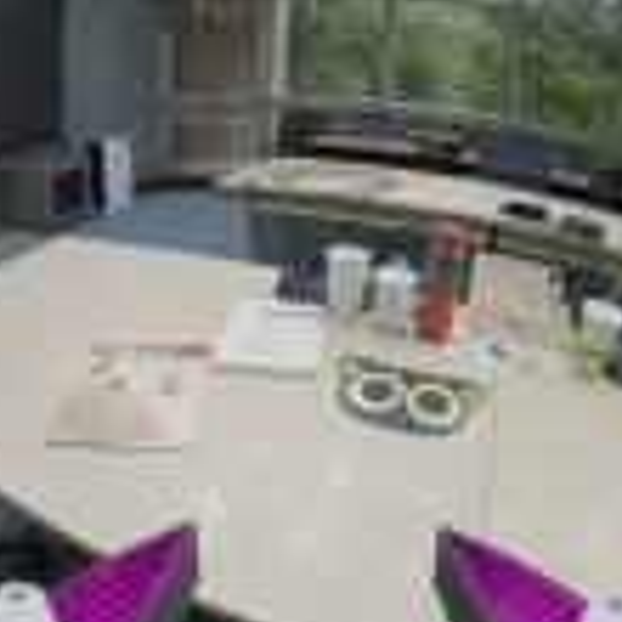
Input: What's the range from the camera to the spot at [477, 183]?
Output: 262 cm
Input: When you look at this photo, can you tell me which of the two, the spot at [217, 14] or the spot at [285, 234], is positioned farther away from the camera that took it?
Output: the spot at [217, 14]
Input: Report the depth difference of the spot at [506, 36] with respect to the spot at [291, 195].
Output: 228 cm
Input: Which of the spot at [19, 279] and the spot at [426, 579] is the camera farther from?
Output: the spot at [19, 279]
Input: How much distance lies between the spot at [19, 279] and the spot at [506, 36], point to point?
Output: 527 cm
Input: What distance is there between the spot at [477, 183] and the spot at [426, 579]?
Output: 253 cm
